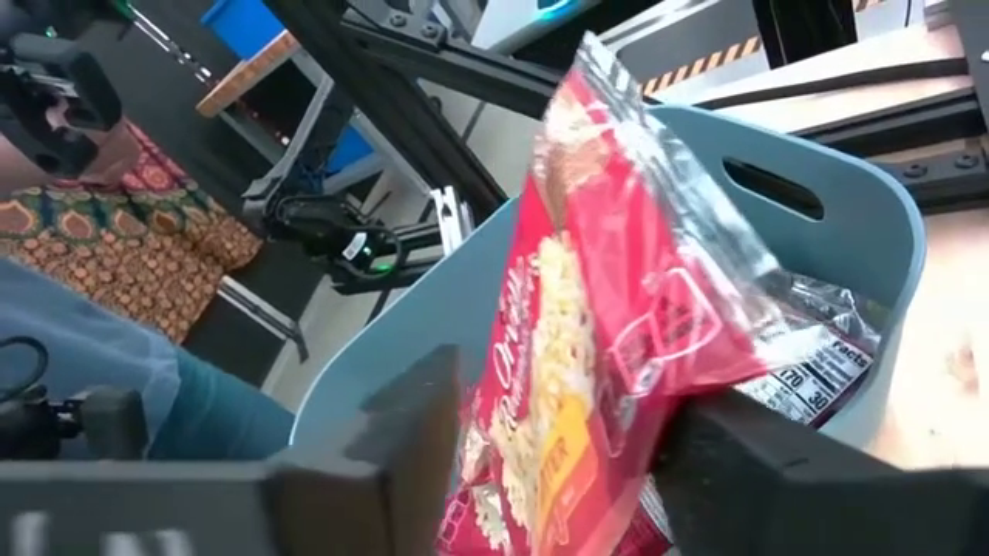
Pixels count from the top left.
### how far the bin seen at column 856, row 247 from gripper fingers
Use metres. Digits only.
0.165

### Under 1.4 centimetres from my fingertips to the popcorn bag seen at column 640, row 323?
No

